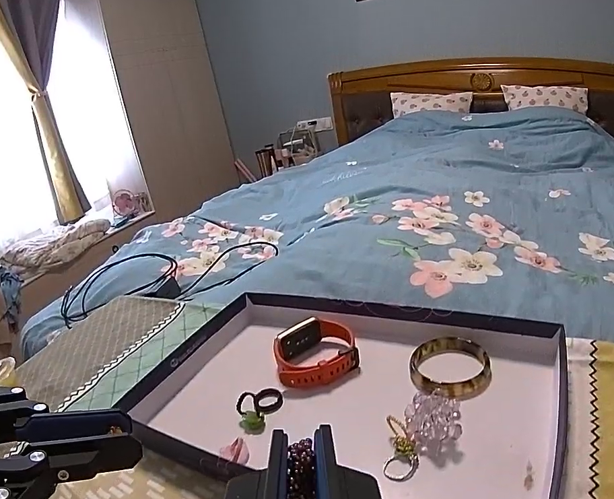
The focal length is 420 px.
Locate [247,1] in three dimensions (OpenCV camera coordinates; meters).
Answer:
(-0.390, -1.777, 2.522)

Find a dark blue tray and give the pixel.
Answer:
(555, 447)

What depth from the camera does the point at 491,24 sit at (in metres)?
1.854

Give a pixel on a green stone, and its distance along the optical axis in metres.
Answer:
(252,423), 0.270 metres

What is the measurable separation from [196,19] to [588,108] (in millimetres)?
2622

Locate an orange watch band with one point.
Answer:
(316,353)

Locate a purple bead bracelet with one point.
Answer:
(300,481)

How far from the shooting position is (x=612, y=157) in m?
1.319

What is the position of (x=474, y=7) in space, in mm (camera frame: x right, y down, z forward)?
(890, -1378, 1859)

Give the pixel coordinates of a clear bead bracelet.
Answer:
(433,417)

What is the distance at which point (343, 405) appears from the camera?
0.913 feet

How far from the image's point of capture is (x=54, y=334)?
858mm

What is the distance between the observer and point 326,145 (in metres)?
2.685

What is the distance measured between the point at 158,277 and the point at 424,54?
6.557ft

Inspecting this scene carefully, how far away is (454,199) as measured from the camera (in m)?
0.875

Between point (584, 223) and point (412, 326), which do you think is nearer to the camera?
point (412, 326)

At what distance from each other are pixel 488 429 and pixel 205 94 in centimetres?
303.9

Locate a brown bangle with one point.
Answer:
(450, 366)

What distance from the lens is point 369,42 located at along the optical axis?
226.1 centimetres

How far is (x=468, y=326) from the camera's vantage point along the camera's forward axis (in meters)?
0.309

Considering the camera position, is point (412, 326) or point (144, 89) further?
point (144, 89)

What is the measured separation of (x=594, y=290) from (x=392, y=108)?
1.865 metres

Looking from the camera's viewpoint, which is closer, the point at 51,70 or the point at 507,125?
the point at 507,125
